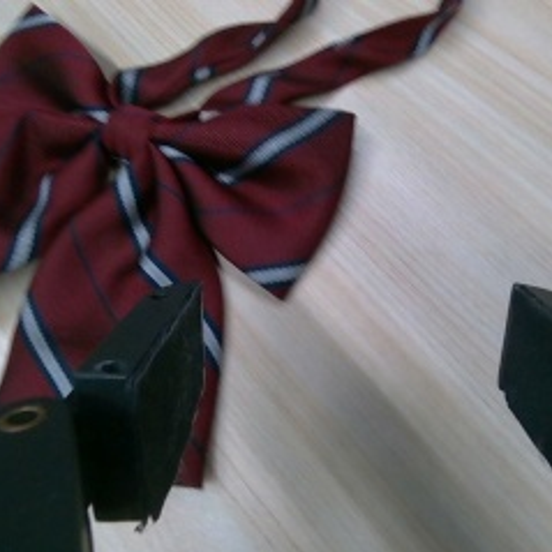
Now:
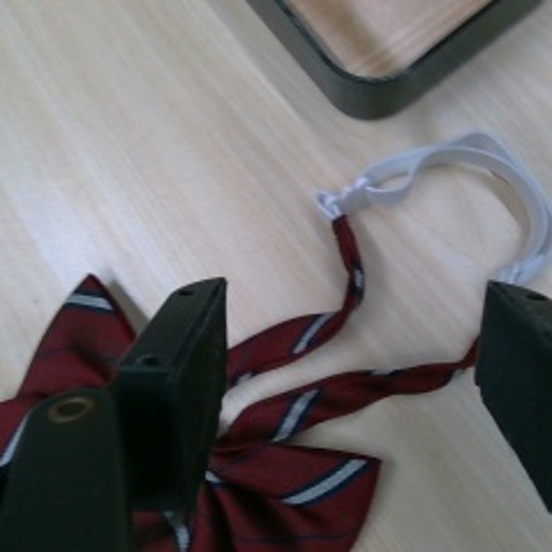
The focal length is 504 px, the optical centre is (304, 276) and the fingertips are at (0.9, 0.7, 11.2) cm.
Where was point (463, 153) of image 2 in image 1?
out of view
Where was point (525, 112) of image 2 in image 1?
out of view
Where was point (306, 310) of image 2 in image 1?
[253, 16]
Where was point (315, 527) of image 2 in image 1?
[288, 196]
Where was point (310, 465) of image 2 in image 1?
[277, 115]
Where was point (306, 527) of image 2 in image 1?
[278, 201]
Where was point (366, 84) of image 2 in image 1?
out of view
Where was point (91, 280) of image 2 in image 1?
[37, 10]
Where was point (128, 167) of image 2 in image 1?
out of view
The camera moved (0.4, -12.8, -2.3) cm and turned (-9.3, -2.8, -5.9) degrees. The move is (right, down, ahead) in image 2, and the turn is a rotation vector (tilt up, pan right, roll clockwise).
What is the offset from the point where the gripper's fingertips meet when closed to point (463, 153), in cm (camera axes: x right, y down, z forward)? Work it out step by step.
Match in image 1: out of view, so can't triangulate
Depth by eye ≈ 17.2 cm
Right of the camera = (x - centre x) · depth / focal length = (463 - 304) · 17.2 / 504 = 5.4 cm
Down from the camera = (y - centre y) · depth / focal length = (153 - 276) · 17.2 / 504 = -4.2 cm
Offset = (right, down, depth) - fingertips = (5.4, -4.2, 17.2) - (0.9, 0.7, 11.2) = (4.5, -4.9, 6.0) cm
Between the fingers? no
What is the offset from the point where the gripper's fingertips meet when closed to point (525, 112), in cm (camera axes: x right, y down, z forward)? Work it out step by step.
Match in image 1: out of view, so can't triangulate
Depth by eye ≈ 18.1 cm
Right of the camera = (x - centre x) · depth / focal length = (525 - 304) · 18.1 / 504 = 7.9 cm
Down from the camera = (y - centre y) · depth / focal length = (112 - 276) · 18.1 / 504 = -5.9 cm
Offset = (right, down, depth) - fingertips = (7.9, -5.9, 18.1) - (0.9, 0.7, 11.2) = (7.0, -6.6, 6.9) cm
Between the fingers? no
